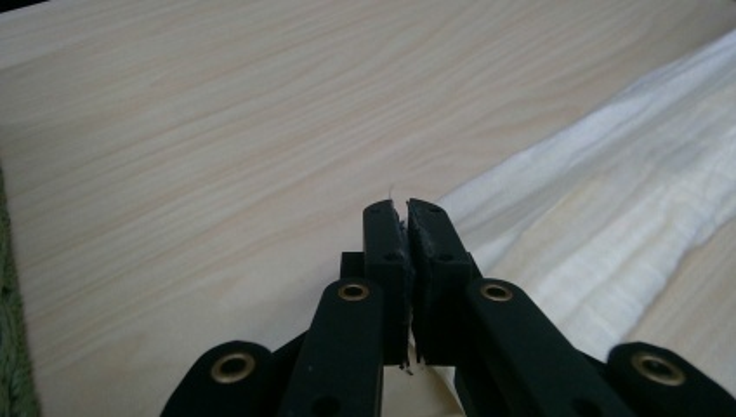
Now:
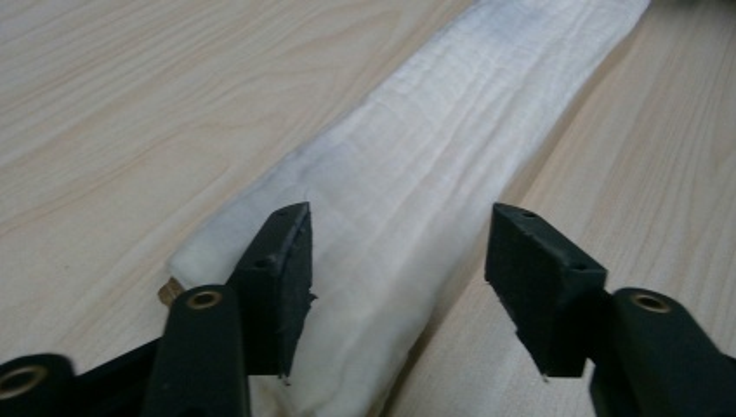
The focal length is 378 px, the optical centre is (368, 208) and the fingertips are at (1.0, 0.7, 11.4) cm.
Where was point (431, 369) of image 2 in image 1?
out of view
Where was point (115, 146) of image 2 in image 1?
[340, 193]
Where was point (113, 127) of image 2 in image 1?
[339, 178]
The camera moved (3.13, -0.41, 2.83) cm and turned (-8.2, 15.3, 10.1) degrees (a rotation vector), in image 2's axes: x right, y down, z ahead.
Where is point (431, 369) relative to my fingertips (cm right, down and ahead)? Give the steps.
Same point in image 1: out of view, so can't triangulate
Estimated depth ≈ 11.9 cm
Right of the camera = (x − centre x) × depth / focal length = (431 − 368) × 11.9 / 378 = 2.0 cm
Down from the camera = (y − centre y) × depth / focal length = (369 − 208) × 11.9 / 378 = 5.1 cm
Offset = (right, down, depth) − fingertips = (2.0, 5.1, 11.9) − (1.0, 0.7, 11.4) = (1.0, 4.4, 0.5) cm
Between the fingers? no
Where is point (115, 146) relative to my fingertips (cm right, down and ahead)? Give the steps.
Same point in image 1: (340, 193)
Lens distortion: small
With the camera's turn undone = (340, 193) rotated by (8.2, -15.3, -10.1) degrees = (225, 151)
Disparity in x = 225 − 115 = 110 px
Pixels from centre = 225 − 368 = -143 px
Depth = (focal length × move right − pixels from centre × move ahead) / disparity = (378 × 3.13 − (-143) × 2.83) / 110 = (1183.14 − (-404.69)) / 110 = 1587.83 / 110 = 14.4 cm
Right of the camera = (x − centre x) × depth / focal length = (115 − 368) × 14.4 / 378 = -9.6 cm
Down from the camera = (y − centre y) × depth / focal length = (146 − 208) × 14.4 / 378 = -2.4 cm
Offset = (right, down, depth) − fingertips = (-9.6, -2.4, 14.4) − (1.0, 0.7, 11.4) = (-10.6, -3.1, 3.0) cm
Between the fingers? no
